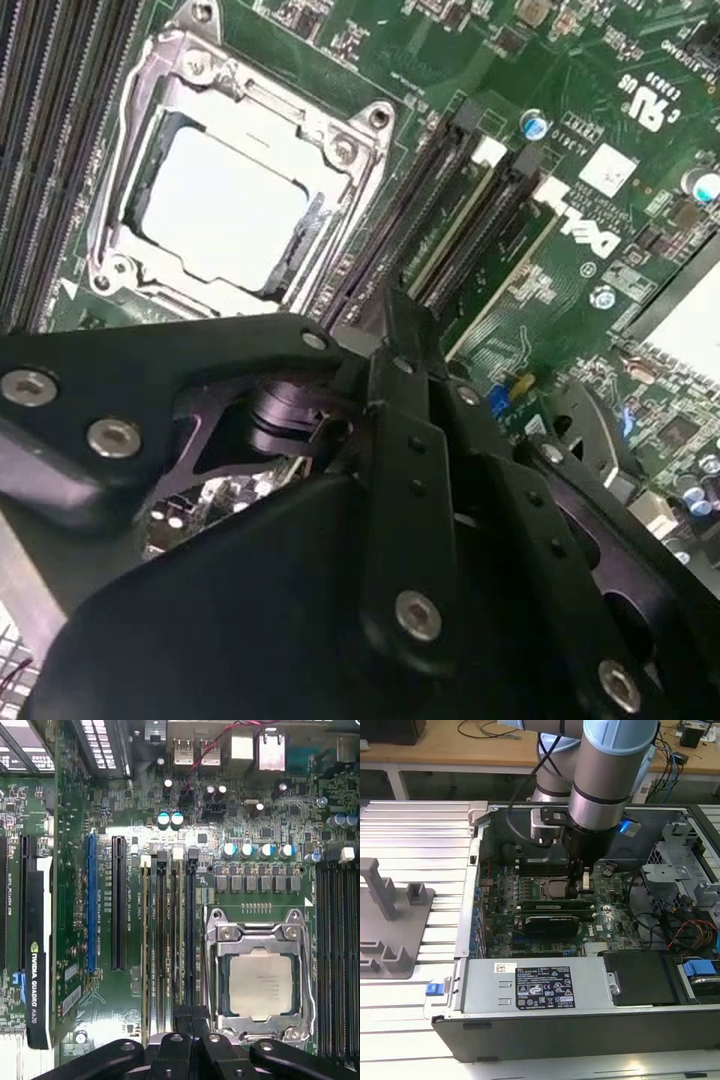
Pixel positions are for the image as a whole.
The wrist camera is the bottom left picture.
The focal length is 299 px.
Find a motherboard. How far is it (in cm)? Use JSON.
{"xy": [130, 1013], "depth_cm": 20.3}
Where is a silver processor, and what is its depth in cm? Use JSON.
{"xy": [259, 982], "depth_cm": 20.1}
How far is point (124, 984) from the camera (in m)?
0.20
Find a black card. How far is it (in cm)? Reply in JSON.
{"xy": [37, 968], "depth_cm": 13.3}
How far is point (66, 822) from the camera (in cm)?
14.6
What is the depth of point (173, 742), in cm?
19.2
